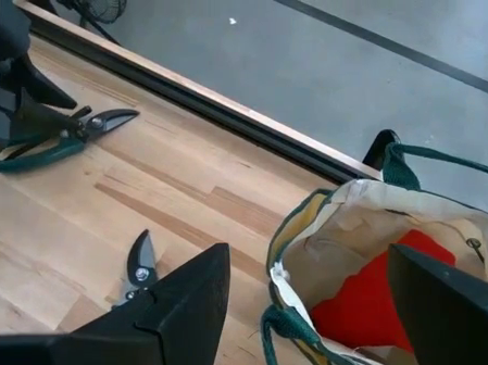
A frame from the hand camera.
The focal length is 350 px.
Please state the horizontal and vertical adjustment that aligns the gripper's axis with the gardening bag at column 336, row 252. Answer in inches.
Move 1.8 in right and 5.1 in down.
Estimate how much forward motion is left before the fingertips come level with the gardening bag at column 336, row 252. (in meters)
It's 0.226 m.
